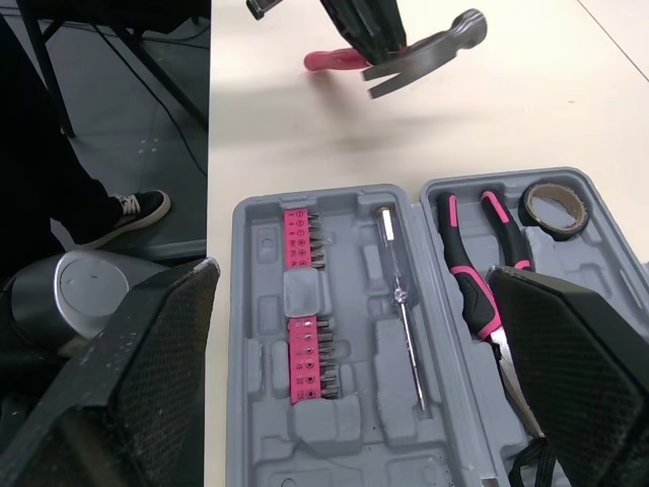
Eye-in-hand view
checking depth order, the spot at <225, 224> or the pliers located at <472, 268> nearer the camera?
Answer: The pliers located at <472, 268>
